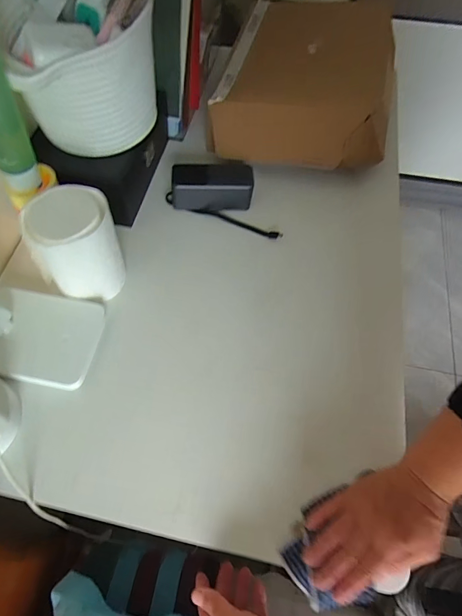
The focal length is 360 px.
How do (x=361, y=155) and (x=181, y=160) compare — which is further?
(x=181, y=160)

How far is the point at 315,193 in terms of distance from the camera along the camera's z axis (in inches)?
26.29

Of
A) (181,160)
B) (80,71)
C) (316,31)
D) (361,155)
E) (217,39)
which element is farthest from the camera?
(217,39)

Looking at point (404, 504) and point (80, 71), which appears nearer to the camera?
point (404, 504)

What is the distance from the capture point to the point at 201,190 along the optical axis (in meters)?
0.598

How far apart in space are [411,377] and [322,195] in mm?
967

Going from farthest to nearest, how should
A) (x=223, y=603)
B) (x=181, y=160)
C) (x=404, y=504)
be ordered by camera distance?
(x=181, y=160) > (x=404, y=504) > (x=223, y=603)

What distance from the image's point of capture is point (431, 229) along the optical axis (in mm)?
1770

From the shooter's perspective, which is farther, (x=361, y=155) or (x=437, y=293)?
(x=437, y=293)

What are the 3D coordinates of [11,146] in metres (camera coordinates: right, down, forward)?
(-0.272, -0.194, 0.441)

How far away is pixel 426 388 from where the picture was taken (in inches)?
52.48

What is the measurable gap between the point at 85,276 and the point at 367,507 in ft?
1.392

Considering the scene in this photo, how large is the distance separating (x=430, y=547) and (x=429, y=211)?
171.1cm

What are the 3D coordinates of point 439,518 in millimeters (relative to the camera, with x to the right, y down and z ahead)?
(201, 208, 352)

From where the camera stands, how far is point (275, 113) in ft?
2.113

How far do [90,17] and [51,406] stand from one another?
1.662 ft

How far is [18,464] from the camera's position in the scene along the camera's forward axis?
14.81 inches

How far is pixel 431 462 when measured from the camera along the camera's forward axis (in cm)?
36.2

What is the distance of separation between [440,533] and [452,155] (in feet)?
5.586

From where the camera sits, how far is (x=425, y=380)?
53.86 inches

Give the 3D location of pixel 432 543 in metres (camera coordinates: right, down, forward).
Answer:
(0.191, 0.228, 0.343)

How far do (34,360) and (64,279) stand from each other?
0.373 feet

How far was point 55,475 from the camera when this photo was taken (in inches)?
15.05
